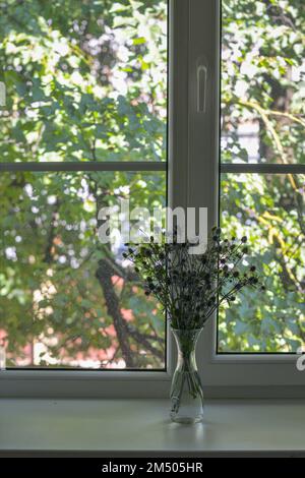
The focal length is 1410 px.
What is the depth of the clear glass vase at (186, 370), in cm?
337.3
